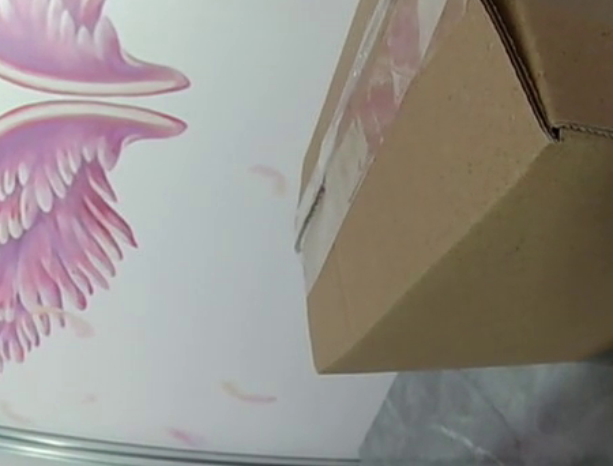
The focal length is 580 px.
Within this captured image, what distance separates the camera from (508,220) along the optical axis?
117mm

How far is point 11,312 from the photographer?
0.62 metres

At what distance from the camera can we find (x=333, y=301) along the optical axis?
0.25m

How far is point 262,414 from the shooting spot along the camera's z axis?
760 millimetres

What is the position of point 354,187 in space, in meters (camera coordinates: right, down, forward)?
(0.016, -0.016, 0.196)

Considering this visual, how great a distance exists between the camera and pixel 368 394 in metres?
0.72

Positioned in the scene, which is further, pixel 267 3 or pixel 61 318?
pixel 61 318

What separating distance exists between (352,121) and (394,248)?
50 millimetres

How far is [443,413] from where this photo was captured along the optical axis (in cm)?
52.2

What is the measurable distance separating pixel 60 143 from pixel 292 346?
34.6 cm

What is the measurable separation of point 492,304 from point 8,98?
428 millimetres

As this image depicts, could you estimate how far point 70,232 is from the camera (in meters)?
0.54

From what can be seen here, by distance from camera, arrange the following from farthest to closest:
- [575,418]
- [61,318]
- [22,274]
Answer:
[61,318]
[22,274]
[575,418]

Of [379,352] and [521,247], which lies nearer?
[521,247]

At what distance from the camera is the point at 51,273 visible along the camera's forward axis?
576 mm

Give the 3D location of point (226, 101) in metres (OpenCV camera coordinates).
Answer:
(-0.063, -0.104, 0.443)

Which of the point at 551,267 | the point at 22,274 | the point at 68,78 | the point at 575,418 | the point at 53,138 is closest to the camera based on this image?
the point at 551,267

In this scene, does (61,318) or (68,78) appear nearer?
(68,78)

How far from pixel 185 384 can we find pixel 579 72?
691 millimetres

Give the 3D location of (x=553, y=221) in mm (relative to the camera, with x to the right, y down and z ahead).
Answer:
(54, -3, 119)

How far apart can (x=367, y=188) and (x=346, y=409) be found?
0.62 metres

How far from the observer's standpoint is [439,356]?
25.8 cm
